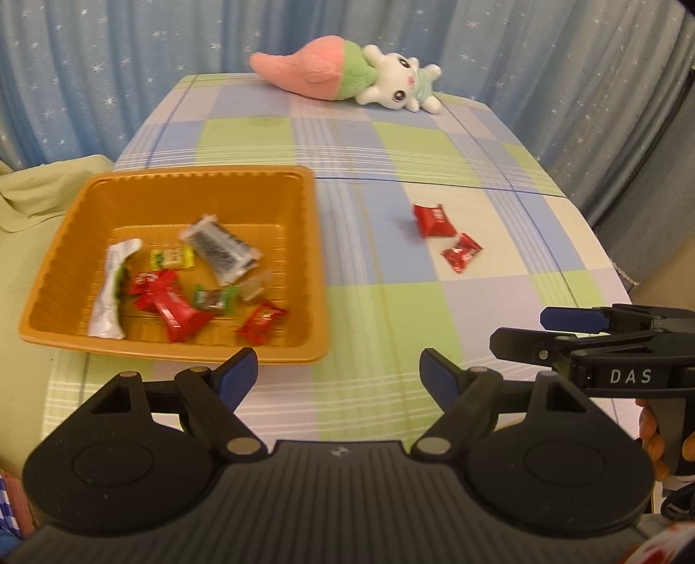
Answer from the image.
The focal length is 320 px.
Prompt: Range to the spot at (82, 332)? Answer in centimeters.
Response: 24.5 centimeters

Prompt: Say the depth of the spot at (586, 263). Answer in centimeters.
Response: 42.0 centimeters

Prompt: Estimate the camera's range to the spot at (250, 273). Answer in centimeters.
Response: 31.9 centimeters

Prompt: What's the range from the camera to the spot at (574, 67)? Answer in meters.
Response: 0.639 meters

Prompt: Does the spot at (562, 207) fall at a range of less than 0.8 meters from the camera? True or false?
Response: True

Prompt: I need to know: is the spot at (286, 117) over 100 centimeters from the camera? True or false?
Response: False

